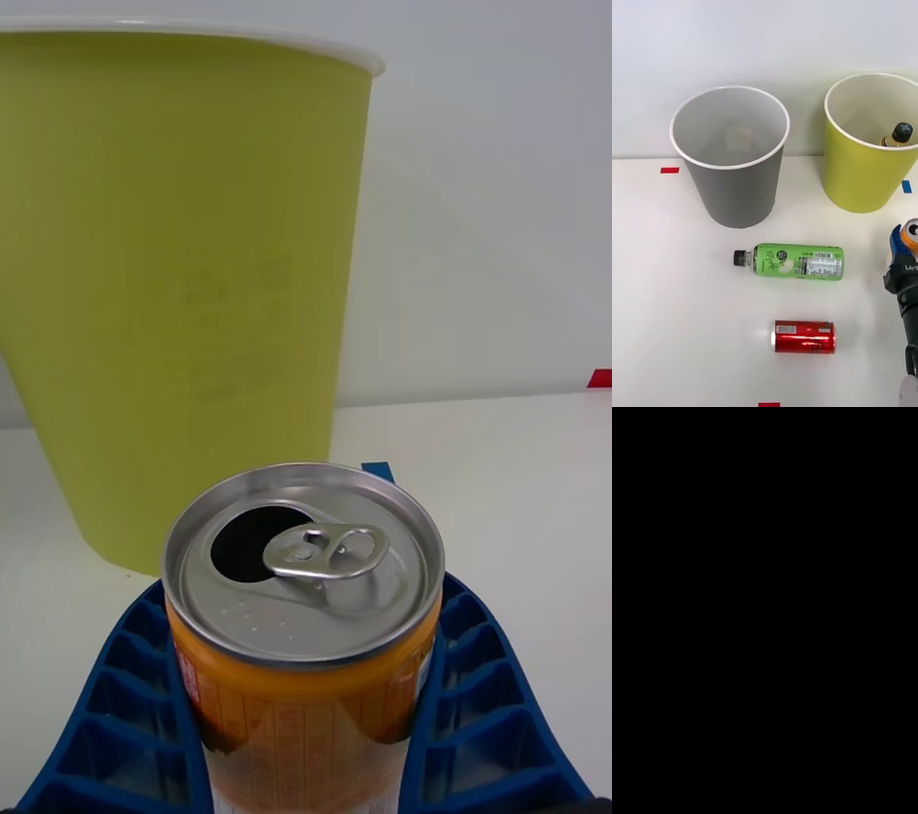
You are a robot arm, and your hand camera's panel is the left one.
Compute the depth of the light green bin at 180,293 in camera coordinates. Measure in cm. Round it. 18 cm
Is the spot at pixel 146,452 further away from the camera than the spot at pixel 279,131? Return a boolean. True
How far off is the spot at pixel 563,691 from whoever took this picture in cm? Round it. 20 cm
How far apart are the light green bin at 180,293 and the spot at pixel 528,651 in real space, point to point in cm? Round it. 21 cm
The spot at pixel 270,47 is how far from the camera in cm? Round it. 15 cm
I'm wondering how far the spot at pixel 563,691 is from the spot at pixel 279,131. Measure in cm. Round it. 24 cm
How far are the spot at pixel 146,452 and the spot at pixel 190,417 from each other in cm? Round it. 3 cm
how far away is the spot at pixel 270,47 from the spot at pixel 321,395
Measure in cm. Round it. 15 cm
